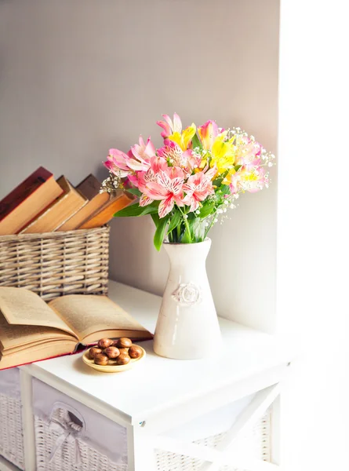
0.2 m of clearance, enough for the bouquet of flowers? no
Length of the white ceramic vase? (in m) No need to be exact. Around 0.2 m long.
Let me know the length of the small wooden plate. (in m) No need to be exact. Estimated 0.1 m.
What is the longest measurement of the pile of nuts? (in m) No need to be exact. That's around 0.1 m.
